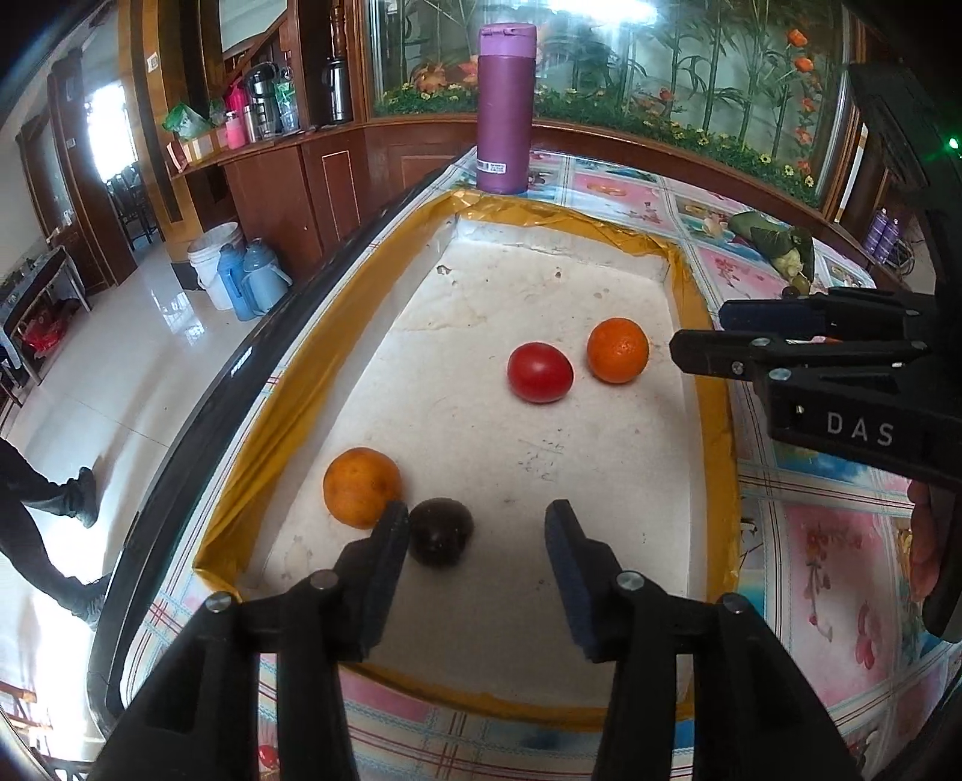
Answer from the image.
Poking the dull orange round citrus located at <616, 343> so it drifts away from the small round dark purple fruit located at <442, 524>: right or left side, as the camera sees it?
left

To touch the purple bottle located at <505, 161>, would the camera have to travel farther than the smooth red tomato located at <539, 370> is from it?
yes

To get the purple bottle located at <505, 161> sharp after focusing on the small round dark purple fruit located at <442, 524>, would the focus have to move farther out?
yes

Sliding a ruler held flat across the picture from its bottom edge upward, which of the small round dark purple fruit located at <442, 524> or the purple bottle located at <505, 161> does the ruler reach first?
the small round dark purple fruit

